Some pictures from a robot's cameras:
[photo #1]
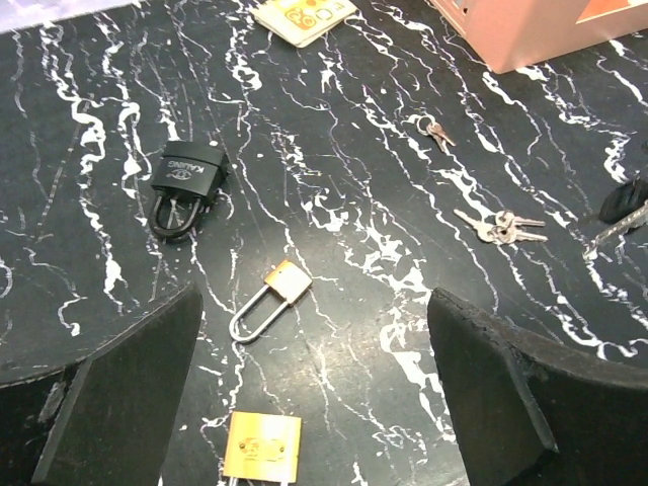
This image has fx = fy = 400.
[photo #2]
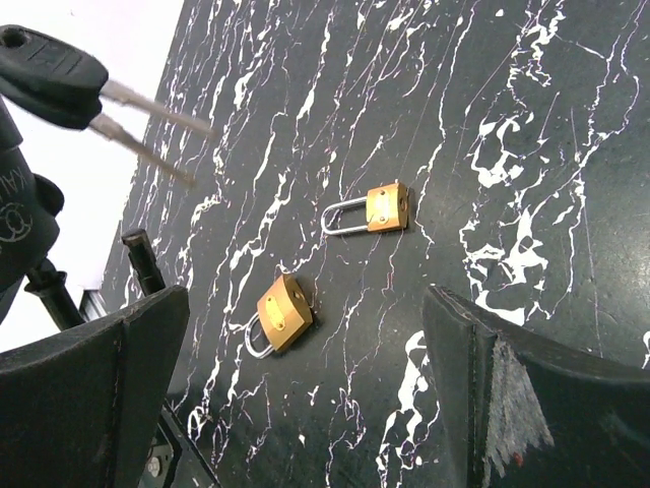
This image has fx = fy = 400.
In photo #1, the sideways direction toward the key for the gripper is right.
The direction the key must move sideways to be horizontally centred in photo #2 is right.
